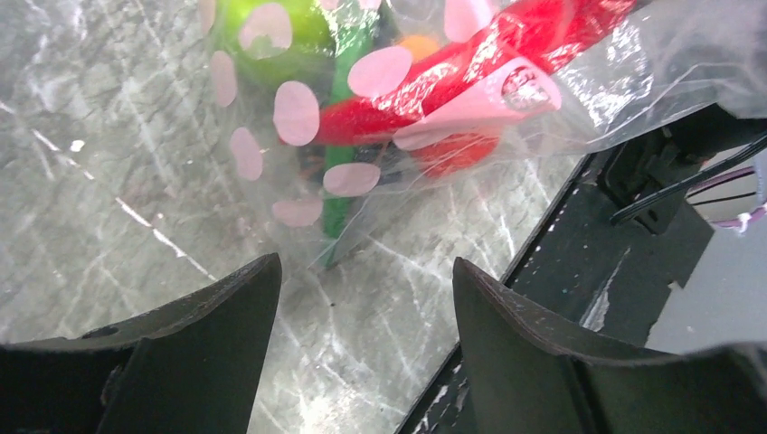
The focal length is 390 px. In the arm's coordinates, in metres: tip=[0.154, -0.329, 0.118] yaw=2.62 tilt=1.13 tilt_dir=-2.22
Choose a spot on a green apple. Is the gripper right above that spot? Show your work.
Green apple: at (302, 62)
Where the gripper would land: (329, 281)
Error right in the image: about -0.029 m
Error up in the image: about 0.081 m
Image right, in the arm's axes = (cos(yaw), sin(yaw)) = (cos(2.62), sin(2.62)) = (-0.867, 0.498)
Image up, in the arm's axes = (-sin(yaw), cos(yaw)) = (-0.498, -0.867)
Move = error right * image right + error up * image up = -0.029 * (-0.867, 0.498) + 0.081 * (-0.498, -0.867) = (-0.015, -0.085) m
Goal = tip + move = (0.154, -0.329) + (-0.015, -0.085) = (0.139, -0.414) m
Length of the move = sqrt((-0.015)^2 + (-0.085)^2) = 0.086 m
Lined up (within 0.02 m)? 0.086 >= 0.02, so no
